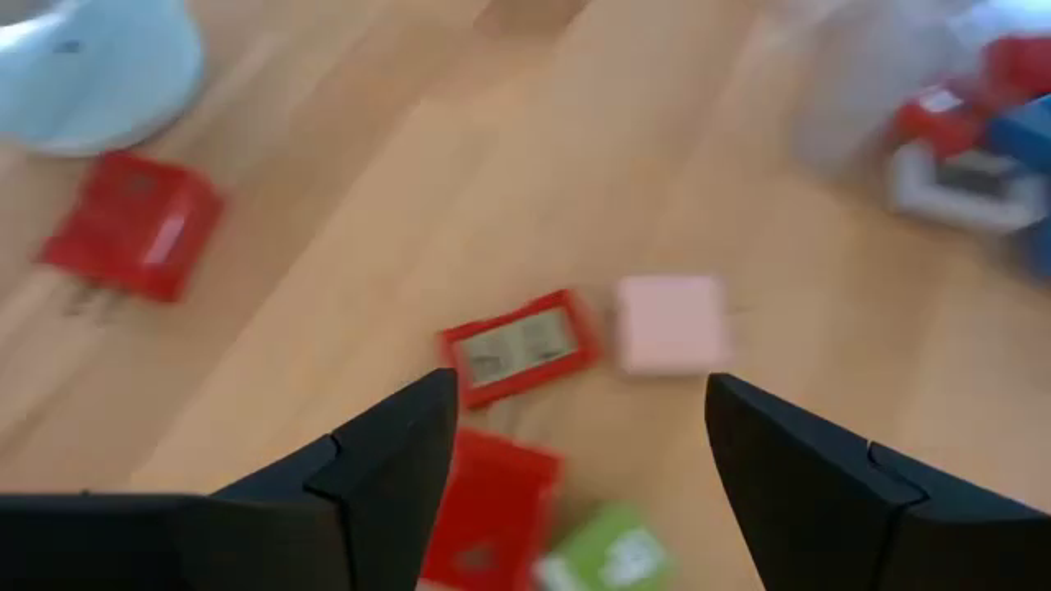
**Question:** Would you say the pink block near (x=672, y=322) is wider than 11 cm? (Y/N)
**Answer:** N

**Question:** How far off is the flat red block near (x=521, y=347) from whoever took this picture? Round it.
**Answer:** 23 cm or so.

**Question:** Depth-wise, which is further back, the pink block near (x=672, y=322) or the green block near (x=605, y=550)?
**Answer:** The pink block sits farther back.

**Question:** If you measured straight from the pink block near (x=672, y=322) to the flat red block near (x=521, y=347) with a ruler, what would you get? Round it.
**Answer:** Roughly 6 cm in a straight line.

